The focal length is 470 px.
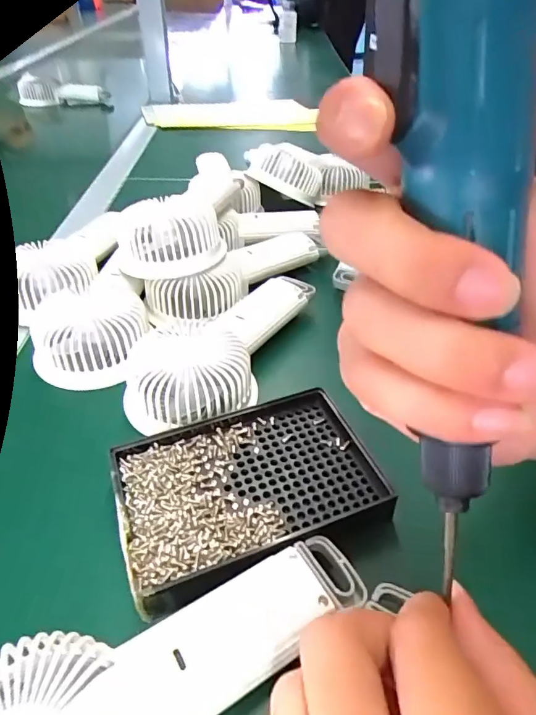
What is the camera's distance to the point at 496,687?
0.14 metres

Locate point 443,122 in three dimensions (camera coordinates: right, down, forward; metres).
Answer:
(0.044, -0.058, 0.118)

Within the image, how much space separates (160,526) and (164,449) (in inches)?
2.02

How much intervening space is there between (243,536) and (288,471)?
0.156ft

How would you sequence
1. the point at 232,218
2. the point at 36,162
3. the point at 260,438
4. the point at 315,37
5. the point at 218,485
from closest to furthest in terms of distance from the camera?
the point at 218,485, the point at 260,438, the point at 232,218, the point at 36,162, the point at 315,37

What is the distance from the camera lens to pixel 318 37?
68.50 inches

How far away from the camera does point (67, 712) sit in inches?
6.39

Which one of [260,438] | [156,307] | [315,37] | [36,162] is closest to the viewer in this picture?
[260,438]

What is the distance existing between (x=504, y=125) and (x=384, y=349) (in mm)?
64

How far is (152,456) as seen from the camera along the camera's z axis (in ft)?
0.89

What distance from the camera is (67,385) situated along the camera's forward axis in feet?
1.09

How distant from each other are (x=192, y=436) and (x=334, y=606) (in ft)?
0.41

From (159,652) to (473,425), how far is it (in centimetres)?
15.0

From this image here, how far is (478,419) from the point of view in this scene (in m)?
0.12

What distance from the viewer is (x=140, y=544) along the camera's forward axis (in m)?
0.23

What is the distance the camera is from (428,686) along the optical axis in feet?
0.36

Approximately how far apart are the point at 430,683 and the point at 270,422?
0.19m

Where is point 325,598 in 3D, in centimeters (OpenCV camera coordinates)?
(2.5, 10.4, 20.4)

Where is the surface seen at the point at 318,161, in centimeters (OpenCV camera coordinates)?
(6.5, -25.0, 60.3)

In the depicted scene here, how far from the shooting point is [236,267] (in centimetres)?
40.9

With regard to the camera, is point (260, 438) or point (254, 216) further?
point (254, 216)

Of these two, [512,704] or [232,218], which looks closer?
[512,704]

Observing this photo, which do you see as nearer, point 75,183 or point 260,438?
point 260,438
